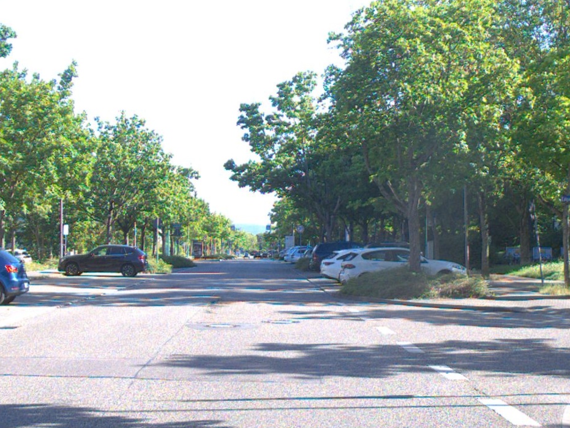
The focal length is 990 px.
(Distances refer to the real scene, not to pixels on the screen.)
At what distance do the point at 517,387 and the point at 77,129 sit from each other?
3709 cm

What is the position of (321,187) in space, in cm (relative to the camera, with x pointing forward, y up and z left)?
(7394, 190, -276)

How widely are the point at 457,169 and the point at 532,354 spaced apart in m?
20.7

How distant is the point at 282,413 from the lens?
8952 millimetres

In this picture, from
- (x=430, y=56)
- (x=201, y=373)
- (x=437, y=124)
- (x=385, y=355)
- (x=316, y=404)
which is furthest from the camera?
(x=437, y=124)

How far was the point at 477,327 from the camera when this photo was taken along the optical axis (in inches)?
755

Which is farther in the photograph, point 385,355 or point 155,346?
point 155,346

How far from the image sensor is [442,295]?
28508mm

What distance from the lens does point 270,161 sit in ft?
230

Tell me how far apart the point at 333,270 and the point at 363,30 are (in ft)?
34.5

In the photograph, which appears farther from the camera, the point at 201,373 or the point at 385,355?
the point at 385,355

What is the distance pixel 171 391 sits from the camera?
10.4m

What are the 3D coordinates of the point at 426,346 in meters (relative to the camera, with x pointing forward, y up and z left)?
(15.43, -1.97, -2.22)

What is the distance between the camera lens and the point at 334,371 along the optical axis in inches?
479

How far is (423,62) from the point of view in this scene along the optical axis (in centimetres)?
2682

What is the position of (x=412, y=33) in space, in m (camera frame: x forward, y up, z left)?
(28.02, 4.84, -3.59)

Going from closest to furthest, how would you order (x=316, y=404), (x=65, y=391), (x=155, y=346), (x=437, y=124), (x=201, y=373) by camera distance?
(x=316, y=404)
(x=65, y=391)
(x=201, y=373)
(x=155, y=346)
(x=437, y=124)

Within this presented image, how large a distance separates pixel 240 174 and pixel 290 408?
186ft

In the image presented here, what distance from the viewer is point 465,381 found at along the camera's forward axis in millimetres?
11368

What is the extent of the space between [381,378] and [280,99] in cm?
5656

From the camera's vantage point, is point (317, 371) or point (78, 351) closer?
point (317, 371)

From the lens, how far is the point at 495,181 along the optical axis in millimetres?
47707

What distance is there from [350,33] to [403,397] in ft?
78.1
